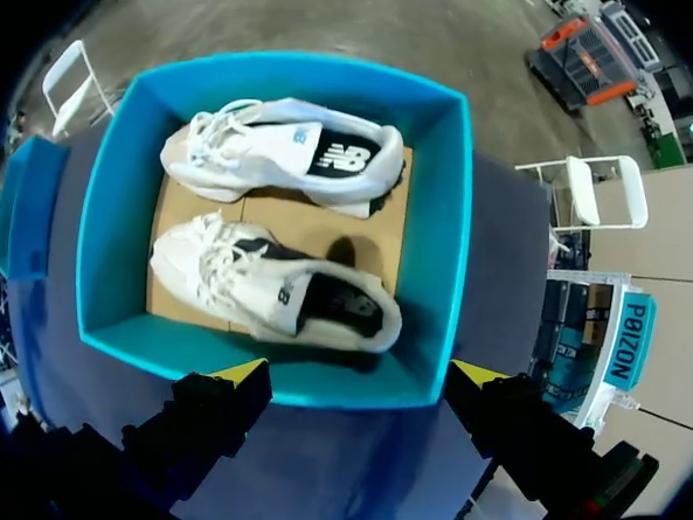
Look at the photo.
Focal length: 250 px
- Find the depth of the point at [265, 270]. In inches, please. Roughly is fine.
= 8
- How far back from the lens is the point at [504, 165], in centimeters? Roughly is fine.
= 35
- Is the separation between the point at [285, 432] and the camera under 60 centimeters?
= yes
